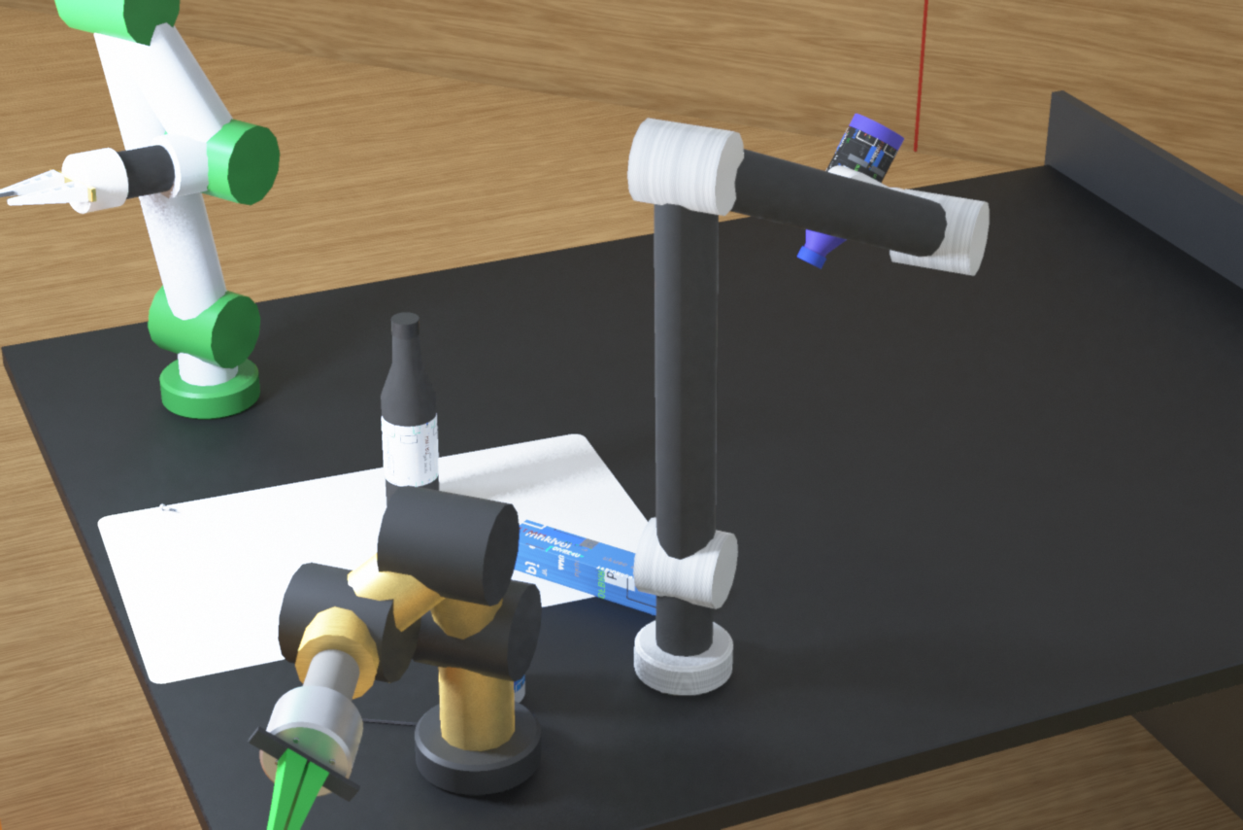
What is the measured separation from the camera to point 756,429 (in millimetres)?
2694

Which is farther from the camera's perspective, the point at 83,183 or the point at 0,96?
the point at 0,96

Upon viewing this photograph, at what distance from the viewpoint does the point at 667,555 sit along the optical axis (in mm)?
2167

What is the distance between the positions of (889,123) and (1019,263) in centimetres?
245.2

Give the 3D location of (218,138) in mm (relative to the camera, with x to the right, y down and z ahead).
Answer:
(-440, -301, 2470)

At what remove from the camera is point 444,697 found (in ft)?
6.801

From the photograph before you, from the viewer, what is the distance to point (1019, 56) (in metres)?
5.300

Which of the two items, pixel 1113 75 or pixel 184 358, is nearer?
pixel 184 358

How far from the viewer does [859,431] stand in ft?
8.829

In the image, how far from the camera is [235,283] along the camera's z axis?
15.871ft

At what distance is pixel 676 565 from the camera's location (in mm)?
2163

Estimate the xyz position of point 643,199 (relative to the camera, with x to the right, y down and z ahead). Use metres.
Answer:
(0.019, -0.188, 1.978)

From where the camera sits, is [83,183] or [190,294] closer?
[83,183]

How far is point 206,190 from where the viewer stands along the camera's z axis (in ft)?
8.212

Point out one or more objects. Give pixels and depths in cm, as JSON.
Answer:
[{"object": "box", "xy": [581, 565], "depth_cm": 236.4}]

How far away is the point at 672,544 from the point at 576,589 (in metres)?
0.251

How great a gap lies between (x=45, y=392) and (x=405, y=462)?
55.4cm

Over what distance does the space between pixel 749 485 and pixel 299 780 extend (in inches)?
36.18
